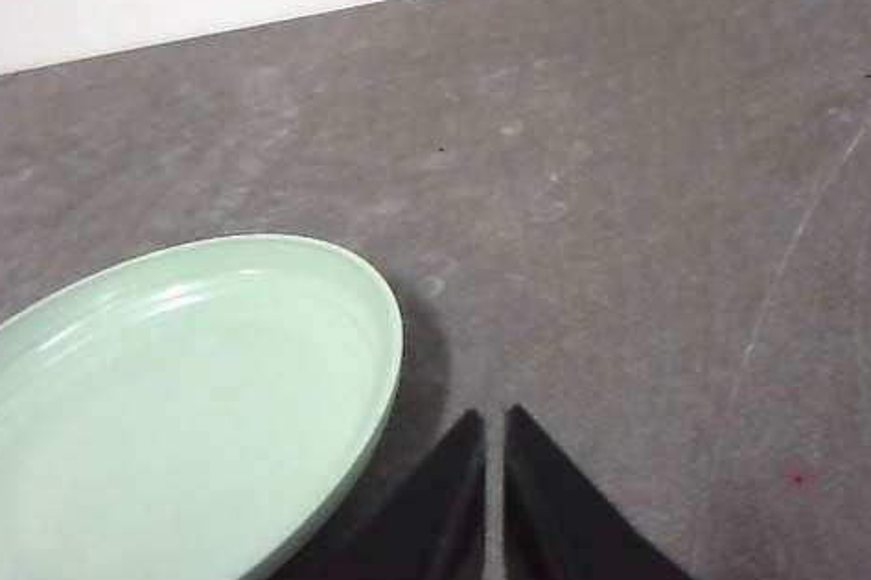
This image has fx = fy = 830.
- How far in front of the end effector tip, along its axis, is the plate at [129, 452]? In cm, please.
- 16 cm in the pointing direction.
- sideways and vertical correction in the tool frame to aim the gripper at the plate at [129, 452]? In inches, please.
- It's 5 in to the left and 4 in down in the gripper's frame.
